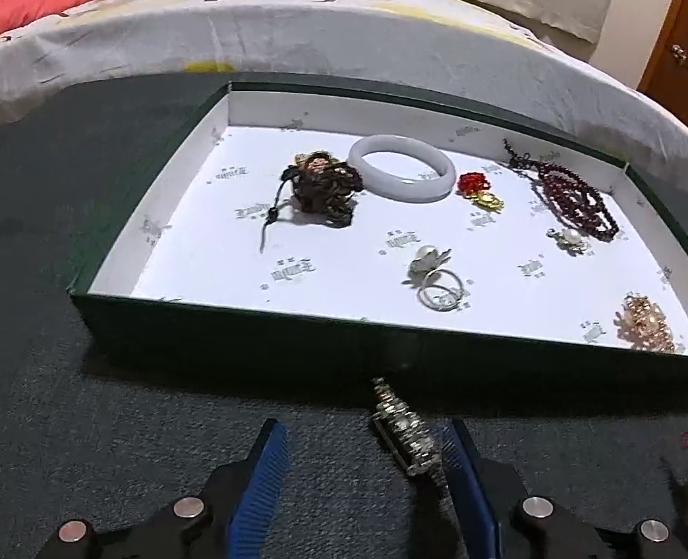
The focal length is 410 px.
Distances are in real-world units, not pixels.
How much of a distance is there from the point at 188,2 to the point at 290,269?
1.953 ft

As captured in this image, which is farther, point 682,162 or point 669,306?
point 682,162

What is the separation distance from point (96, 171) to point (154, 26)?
37.0cm

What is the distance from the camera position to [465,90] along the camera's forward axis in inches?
18.27

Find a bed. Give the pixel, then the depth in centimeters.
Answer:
[300, 30], 44.6 centimeters

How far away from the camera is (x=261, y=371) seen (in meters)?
0.14

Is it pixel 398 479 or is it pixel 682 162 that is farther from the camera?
pixel 682 162

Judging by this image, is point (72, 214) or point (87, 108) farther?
point (87, 108)

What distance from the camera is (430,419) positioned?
134 mm

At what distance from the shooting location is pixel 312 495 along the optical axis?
0.365 feet

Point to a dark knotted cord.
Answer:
[323,189]

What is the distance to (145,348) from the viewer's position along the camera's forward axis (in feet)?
0.43

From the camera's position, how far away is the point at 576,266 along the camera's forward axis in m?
0.21

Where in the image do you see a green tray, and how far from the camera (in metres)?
(247, 326), 0.118 metres

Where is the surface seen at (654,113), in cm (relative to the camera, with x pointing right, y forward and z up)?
(45.1, 43.8, 26.8)

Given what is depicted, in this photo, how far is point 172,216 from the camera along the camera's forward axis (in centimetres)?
19.6

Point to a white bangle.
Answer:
(402, 168)

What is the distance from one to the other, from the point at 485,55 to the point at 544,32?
1565 mm

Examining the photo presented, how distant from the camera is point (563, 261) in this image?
21.2 cm

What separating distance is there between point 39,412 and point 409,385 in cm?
14.1

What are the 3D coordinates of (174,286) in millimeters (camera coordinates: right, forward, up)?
(-72, 163, -1)
